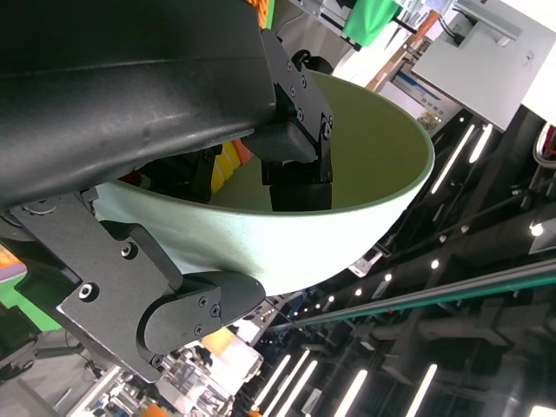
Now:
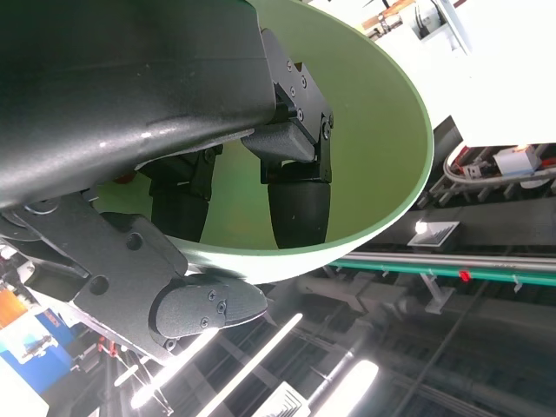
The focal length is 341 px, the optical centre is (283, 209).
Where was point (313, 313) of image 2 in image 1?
[448, 360]
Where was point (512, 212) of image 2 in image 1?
out of view
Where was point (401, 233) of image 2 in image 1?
[515, 242]
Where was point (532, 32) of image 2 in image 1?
out of view
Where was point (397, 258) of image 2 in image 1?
[523, 272]
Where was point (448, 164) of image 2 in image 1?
[539, 152]
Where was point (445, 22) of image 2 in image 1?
[476, 21]
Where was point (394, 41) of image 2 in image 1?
[432, 59]
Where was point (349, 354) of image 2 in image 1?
[512, 399]
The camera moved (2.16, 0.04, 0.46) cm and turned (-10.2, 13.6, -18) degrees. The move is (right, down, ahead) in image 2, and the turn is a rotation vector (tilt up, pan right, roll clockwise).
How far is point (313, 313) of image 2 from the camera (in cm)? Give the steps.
Same point in image 1: (448, 360)
Lens distortion: small
Without the rotation = (448, 360) rotated by (10.2, -13.6, 18) degrees = (313, 311)
Parallax in y = 311 - 313 = -2 px, too small to triangulate
Depth ≈ 500.0 cm
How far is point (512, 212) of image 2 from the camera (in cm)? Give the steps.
Same point in image 1: out of view, so can't triangulate
Depth ≈ 388.9 cm
